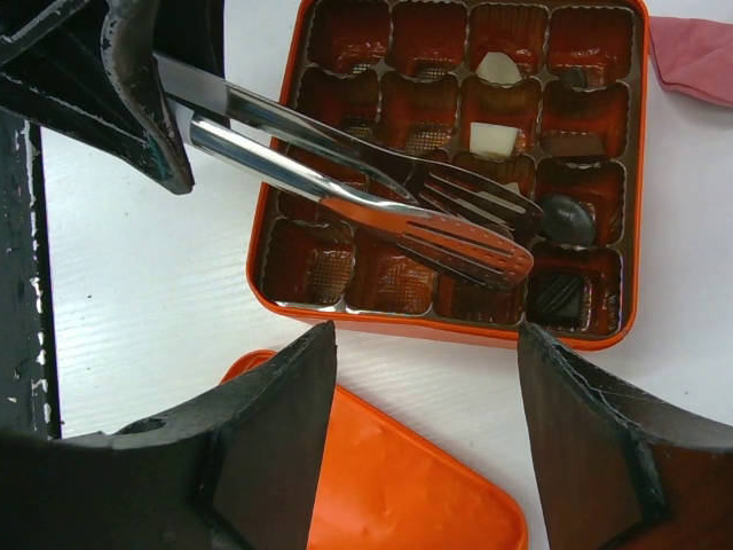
right shift needed to reach the orange gridded tin near (387, 54)?

No.

Approach-axis distance from fingertips to the orange gridded tin near (387, 54), please.

7.3 in.

